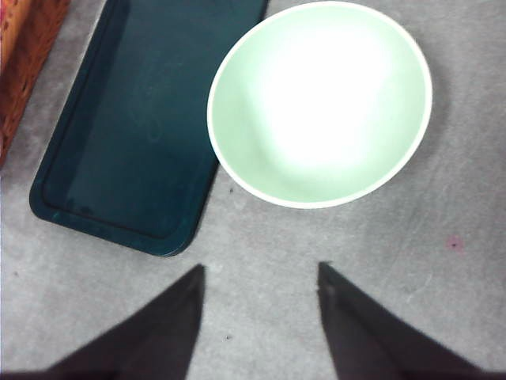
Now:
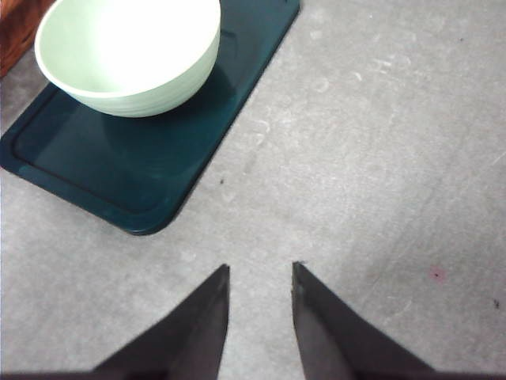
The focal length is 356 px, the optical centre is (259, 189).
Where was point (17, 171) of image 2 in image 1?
[52, 218]
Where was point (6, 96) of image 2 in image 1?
[24, 147]
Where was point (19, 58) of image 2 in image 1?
[23, 107]
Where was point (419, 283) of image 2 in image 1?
[437, 255]
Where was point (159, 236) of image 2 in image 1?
[186, 253]
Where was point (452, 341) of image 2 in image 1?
[477, 307]
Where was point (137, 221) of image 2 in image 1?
[164, 245]
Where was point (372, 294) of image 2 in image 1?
[392, 274]
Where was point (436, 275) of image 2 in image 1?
[454, 245]
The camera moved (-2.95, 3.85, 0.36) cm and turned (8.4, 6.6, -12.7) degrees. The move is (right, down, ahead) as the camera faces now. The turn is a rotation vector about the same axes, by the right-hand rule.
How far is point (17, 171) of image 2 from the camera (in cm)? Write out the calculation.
Same point in image 1: (52, 218)
Lens distortion: small
With the camera's turn undone = (52, 218) rotated by (-8.4, -6.6, 12.7) degrees = (-18, 220)
Disparity in y = 220 - 171 = 49 px
Pixels from centre = 220 - 189 = 31 px
Depth = (focal length · move down - pixels from centre · move ahead) / disparity = (356 · 3.85 - 31 · 0.36) / 49 = (1370.6 - 11.16) / 49 = 1359.44 / 49 = 27.7 cm
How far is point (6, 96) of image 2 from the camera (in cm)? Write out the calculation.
Same point in image 1: (24, 147)
Lens distortion: small
With the camera's turn undone = (24, 147) rotated by (-8.4, -6.6, 12.7) degrees = (-24, 139)
Disparity in y = 139 - 96 = 43 px
Pixels from centre = 139 - 189 = -50 px
Depth = (focal length · move down - pixels from centre · move ahead) / disparity = (356 · 3.85 - (-50) · 0.36) / 43 = (1370.6 - (-18)) / 43 = 1388.6 / 43 = 32.3 cm
